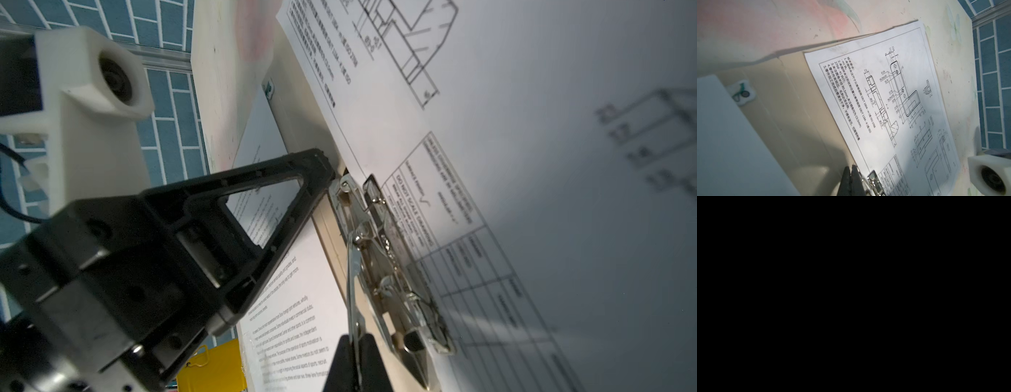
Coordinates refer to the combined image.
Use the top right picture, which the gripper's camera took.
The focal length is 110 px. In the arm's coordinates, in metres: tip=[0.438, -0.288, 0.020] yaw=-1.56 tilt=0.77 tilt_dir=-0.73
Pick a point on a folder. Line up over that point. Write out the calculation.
Folder: at (798, 105)
Where the gripper would land: (845, 167)
Gap right in the picture ≈ -0.039 m
Gap up in the picture ≈ 0.050 m
Picture right, in the arm's axes = (cos(yaw), sin(yaw)) = (cos(-1.56), sin(-1.56)) = (0.011, -1.000)
Picture up, in the arm's axes = (-sin(yaw), cos(yaw)) = (1.000, 0.011)
Move = gap right × picture right + gap up × picture up = -0.039 × (0.011, -1.000) + 0.050 × (1.000, 0.011) = (0.050, 0.040) m
Goal = tip + move = (0.438, -0.288) + (0.050, 0.040) = (0.488, -0.248) m
Length of the move = √(0.050² + 0.040²) = 0.064 m
Lined up before moving (within 0.02 m)? 0.064 ≥ 0.02, so no
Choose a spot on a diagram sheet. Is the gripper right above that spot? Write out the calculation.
Diagram sheet: at (892, 95)
Where the gripper would land: (845, 167)
Gap right in the picture ≈ 0.069 m
Gap up in the picture ≈ 0.066 m
Picture right, in the arm's axes = (cos(yaw), sin(yaw)) = (cos(-1.56), sin(-1.56)) = (0.011, -1.000)
Picture up, in the arm's axes = (-sin(yaw), cos(yaw)) = (1.000, 0.011)
Move = gap right × picture right + gap up × picture up = 0.069 × (0.011, -1.000) + 0.066 × (1.000, 0.011) = (0.067, -0.068) m
Goal = tip + move = (0.438, -0.288) + (0.067, -0.068) = (0.505, -0.356) m
Length of the move = √(0.067² + (-0.068)²) = 0.095 m
Lined up (within 0.02 m)? 0.095 ≥ 0.02, so no
